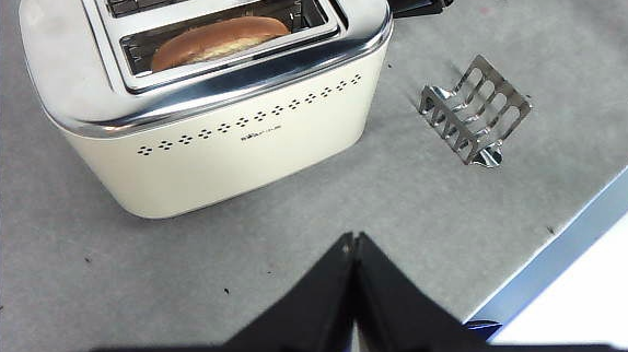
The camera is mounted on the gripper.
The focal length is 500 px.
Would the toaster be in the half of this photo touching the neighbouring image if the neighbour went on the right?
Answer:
no
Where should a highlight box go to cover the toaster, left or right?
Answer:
left
